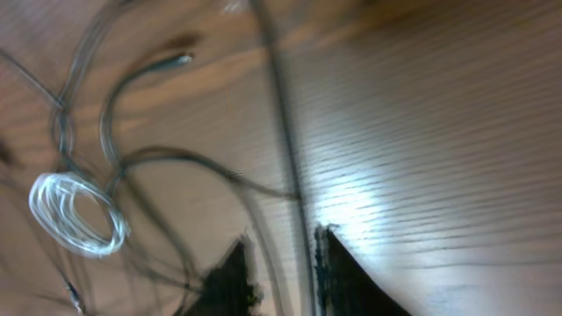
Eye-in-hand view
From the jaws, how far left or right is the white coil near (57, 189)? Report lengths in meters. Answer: Left by 0.240 meters
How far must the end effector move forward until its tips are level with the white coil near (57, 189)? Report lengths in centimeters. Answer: 19.0 centimeters
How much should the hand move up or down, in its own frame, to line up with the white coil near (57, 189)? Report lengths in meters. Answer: Down by 0.088 meters
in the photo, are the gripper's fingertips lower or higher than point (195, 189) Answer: Lower
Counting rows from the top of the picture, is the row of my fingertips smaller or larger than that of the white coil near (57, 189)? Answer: Larger
